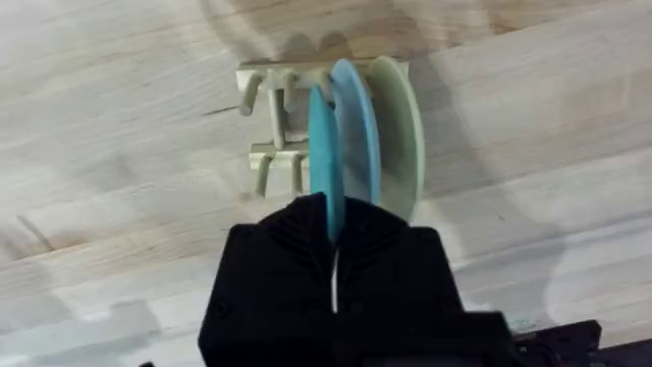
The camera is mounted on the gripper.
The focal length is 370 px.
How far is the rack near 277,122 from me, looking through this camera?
Seen from the camera, the rack near 277,122 lies at a depth of 295 millimetres.

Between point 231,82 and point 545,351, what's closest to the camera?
Of point 231,82 and point 545,351, the lower depth value goes to point 231,82.

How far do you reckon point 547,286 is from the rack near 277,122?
Going straight from point 547,286 to the rack near 277,122 covers 365 millimetres.

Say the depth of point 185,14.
The distance between the camera and point 185,14 comes out to 260 millimetres.

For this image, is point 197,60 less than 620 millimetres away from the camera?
yes

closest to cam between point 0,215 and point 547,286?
Of point 0,215 and point 547,286, the lower depth value goes to point 0,215.

